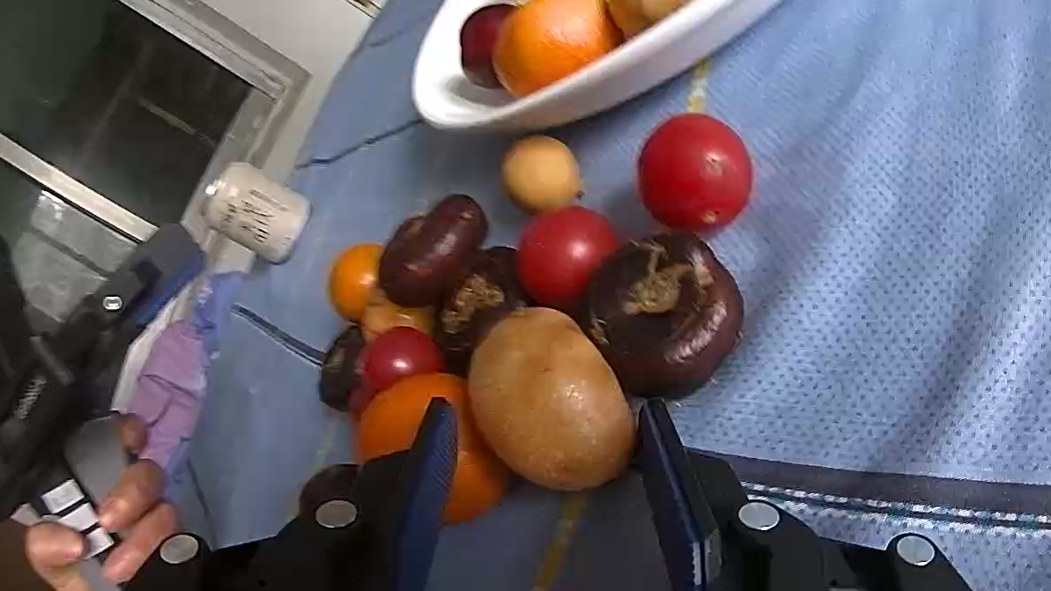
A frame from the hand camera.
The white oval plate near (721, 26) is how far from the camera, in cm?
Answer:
Approximately 14.0 centimeters.
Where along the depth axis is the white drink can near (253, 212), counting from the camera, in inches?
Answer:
Approximately 15.8 inches.
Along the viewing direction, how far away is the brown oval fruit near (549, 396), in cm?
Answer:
Approximately 10.7 centimeters.
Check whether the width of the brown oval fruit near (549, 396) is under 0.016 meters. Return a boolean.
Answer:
False
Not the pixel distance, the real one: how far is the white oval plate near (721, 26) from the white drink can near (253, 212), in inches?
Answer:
Approximately 15.6 inches.
